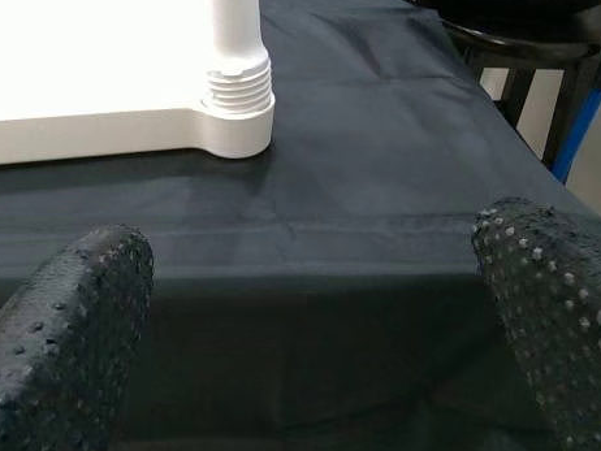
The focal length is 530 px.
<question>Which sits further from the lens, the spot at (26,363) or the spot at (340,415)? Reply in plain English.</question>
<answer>The spot at (340,415), by depth.</answer>
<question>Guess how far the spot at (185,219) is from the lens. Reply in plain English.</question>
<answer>Approximately 30.3 centimeters.</answer>
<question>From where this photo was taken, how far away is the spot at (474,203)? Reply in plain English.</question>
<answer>It's about 32.3 centimeters away.</answer>
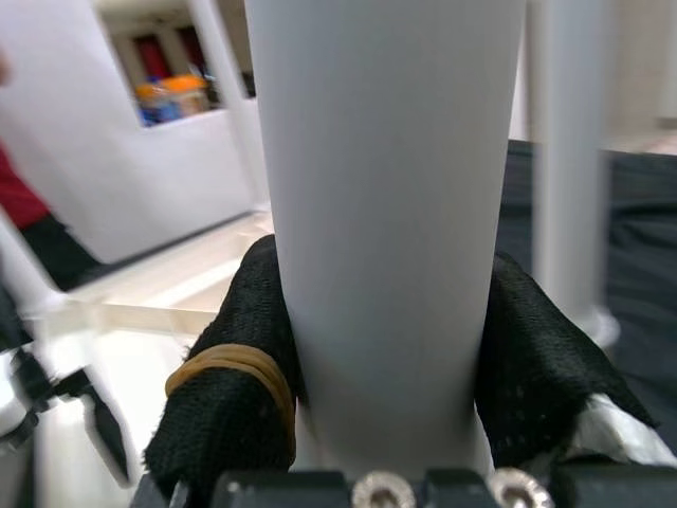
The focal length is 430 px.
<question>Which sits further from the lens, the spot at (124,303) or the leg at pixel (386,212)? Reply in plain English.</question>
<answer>The spot at (124,303), by depth.</answer>
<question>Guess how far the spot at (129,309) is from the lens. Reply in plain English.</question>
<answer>Approximately 47.4 centimeters.</answer>
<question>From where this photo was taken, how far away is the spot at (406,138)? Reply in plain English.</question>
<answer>It's about 5.2 centimeters away.</answer>
